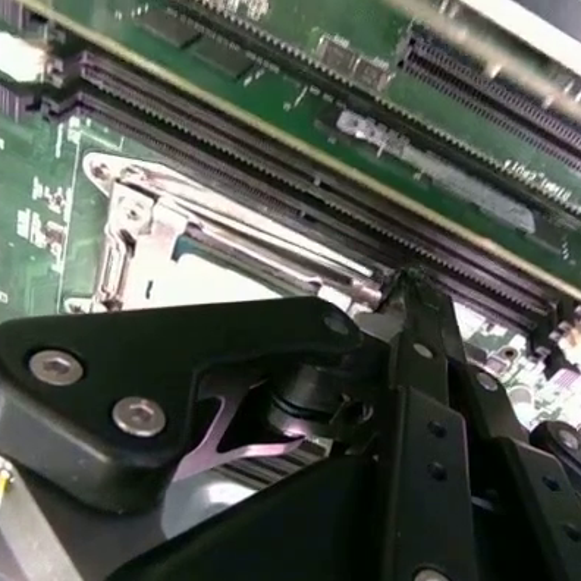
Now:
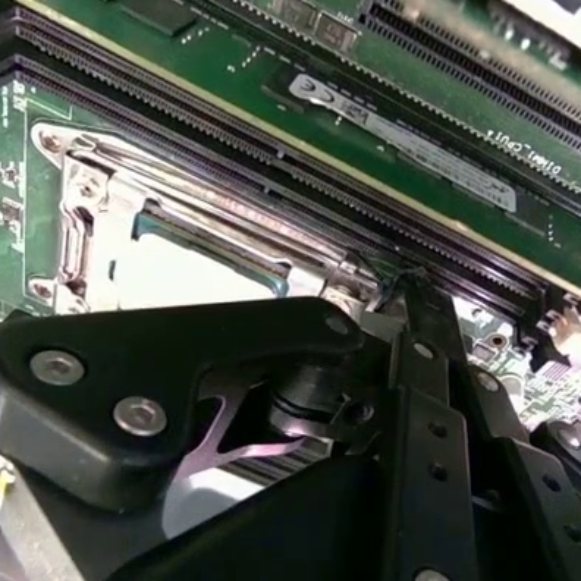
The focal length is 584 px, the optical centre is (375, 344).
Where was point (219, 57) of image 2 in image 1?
[275, 97]
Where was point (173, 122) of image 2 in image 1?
[218, 153]
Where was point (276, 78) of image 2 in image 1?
[325, 115]
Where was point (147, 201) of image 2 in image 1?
[188, 225]
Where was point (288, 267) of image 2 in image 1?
[317, 286]
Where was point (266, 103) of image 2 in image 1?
[317, 136]
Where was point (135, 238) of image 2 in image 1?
[174, 259]
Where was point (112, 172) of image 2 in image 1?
[157, 197]
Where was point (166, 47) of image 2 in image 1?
[229, 88]
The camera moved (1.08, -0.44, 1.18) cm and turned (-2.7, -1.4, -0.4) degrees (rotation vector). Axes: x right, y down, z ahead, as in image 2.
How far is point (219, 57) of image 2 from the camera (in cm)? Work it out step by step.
In image 1: (275, 97)
Lens distortion: small
With the camera's turn undone = (275, 97) rotated by (2.7, 1.4, 0.4) degrees = (290, 64)
Disparity in x = 290 − 219 = 71 px
Pixels from centre = 290 − 375 = -85 px
Depth = (focal length × move right − pixels from centre × move ahead) ÷ disparity = (584 × 1.08 − (-85) × 1.18) ÷ 71 = (630.72 − (-100.3)) ÷ 71 = 731.02 ÷ 71 = 10.3 cm
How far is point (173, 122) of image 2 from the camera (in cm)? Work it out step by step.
In image 1: (218, 153)
Lens distortion: small
With the camera's turn undone = (218, 153) rotated by (2.7, 1.4, 0.4) degrees = (232, 122)
Disparity in x = 232 − 173 = 59 px
Pixels from centre = 232 − 375 = -143 px
Depth = (focal length × move right − pixels from centre × move ahead) ÷ disparity = (584 × 1.08 − (-143) × 1.18) ÷ 59 = (630.72 − (-168.74)) ÷ 59 = 799.46 ÷ 59 = 13.6 cm
